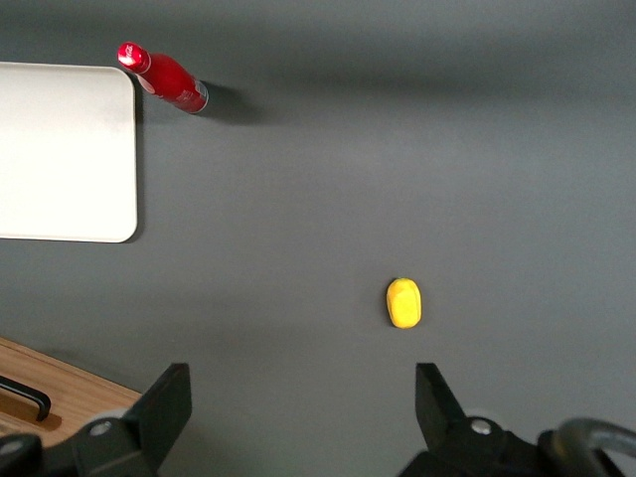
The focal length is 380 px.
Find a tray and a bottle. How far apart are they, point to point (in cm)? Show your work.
Tray: pixel (60, 149), depth ≈ 59.1 cm
Bottle: pixel (164, 79), depth ≈ 45.3 cm
Gap in the image plane ≈ 22.6 cm
Depth gap = 59.1 − 45.3 = 13.8 cm
Total distance = √(gap in the image plane² + depth gap²) = √(22.6² + 13.8²) = 26.5 cm
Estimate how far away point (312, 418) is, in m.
0.65
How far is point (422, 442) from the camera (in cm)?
65.6
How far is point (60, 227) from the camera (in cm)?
60.6
